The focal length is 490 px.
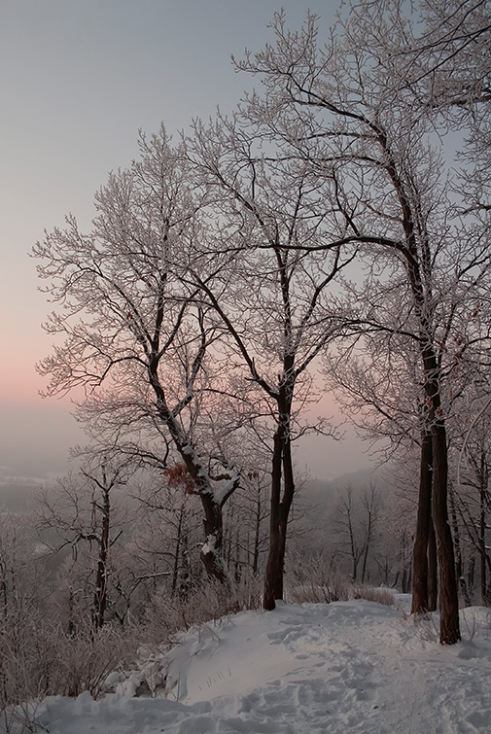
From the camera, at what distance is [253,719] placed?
134 inches

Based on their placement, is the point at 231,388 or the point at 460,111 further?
the point at 231,388

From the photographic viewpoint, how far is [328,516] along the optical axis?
1300 inches

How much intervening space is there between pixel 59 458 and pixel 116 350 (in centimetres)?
373

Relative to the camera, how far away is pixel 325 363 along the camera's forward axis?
28.4 ft

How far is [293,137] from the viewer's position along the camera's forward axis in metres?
5.56

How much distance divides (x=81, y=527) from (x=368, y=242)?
1454cm

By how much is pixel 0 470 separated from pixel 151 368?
331 centimetres

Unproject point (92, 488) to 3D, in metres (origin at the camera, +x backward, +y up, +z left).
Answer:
(-18.92, -4.64, 5.83)

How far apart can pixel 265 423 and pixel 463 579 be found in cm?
1326

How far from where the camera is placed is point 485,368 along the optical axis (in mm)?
5139

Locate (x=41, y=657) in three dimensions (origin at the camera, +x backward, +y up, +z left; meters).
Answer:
(-4.43, -2.59, 1.82)

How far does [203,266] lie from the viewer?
595 centimetres

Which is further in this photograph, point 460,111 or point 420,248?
point 420,248

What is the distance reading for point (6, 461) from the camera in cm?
723

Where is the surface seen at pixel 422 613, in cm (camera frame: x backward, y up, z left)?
(-608, -304, -218)

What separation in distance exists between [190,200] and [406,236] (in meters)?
5.09

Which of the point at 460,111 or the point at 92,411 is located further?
the point at 92,411

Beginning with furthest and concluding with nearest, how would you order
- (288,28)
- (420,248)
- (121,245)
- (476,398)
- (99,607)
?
(99,607), (121,245), (420,248), (288,28), (476,398)

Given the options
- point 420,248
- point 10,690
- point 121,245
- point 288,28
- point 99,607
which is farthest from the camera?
point 99,607

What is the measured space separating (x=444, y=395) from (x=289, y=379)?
3.28 m

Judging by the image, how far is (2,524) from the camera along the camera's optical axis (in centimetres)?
2147

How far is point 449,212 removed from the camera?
18.0 ft
